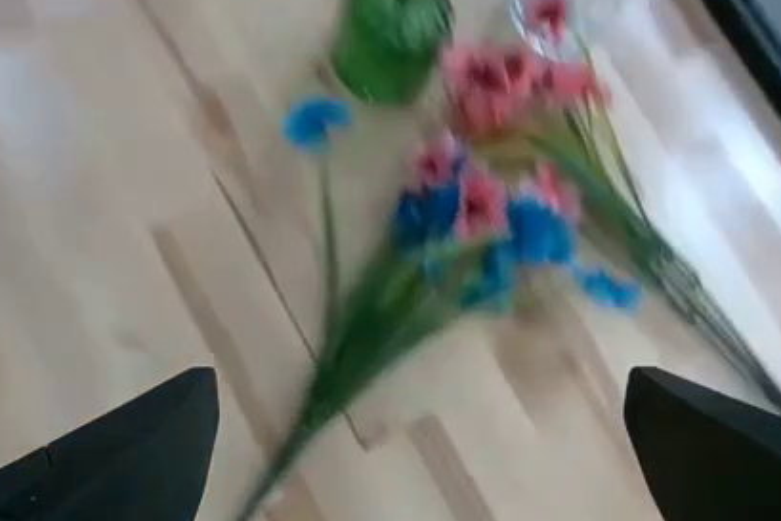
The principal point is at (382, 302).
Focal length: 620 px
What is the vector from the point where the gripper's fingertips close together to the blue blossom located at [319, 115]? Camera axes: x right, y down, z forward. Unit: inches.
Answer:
(-1.7, -4.8, 9.8)
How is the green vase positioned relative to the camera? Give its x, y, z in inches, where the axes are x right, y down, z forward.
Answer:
(0.4, -5.5, 12.5)
